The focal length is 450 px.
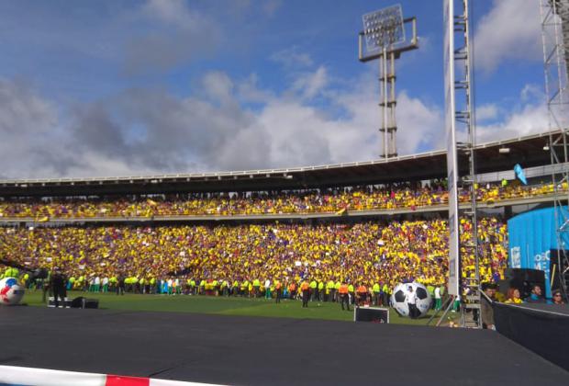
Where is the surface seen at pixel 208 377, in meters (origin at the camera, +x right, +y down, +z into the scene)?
(-0.58, 1.41, 3.47)

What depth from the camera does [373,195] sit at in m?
38.3

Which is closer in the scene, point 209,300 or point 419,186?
point 209,300

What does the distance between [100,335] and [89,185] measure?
46.6 metres

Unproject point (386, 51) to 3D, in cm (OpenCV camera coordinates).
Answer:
(1097, -1510, 4844)

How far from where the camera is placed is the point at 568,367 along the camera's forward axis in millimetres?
4262

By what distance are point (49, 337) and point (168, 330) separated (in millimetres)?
1625

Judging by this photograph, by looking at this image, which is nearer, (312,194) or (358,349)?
(358,349)

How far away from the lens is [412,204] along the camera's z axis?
3456 centimetres

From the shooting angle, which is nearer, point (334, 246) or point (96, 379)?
point (96, 379)

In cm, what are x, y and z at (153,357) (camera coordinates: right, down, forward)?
(-125, 158, 432)

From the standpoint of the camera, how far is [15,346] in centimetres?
491

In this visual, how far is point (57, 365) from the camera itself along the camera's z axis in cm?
394

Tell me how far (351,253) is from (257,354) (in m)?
29.2

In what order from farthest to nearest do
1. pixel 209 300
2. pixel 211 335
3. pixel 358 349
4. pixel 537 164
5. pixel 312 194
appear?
pixel 312 194 → pixel 537 164 → pixel 209 300 → pixel 211 335 → pixel 358 349

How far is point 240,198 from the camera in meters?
43.7

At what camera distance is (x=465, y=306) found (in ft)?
38.5

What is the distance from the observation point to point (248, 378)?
3.55 metres

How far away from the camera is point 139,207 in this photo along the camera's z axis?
1809 inches

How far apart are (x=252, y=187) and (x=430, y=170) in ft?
56.1

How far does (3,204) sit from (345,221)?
38410 millimetres

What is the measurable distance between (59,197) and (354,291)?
39002 mm

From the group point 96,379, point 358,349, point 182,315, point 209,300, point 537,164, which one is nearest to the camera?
point 96,379
